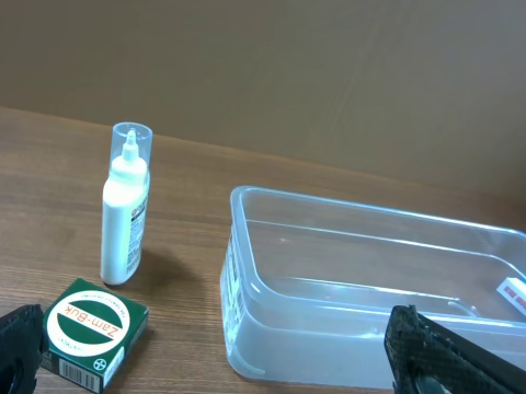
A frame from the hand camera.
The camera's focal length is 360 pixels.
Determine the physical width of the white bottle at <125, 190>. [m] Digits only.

0.034

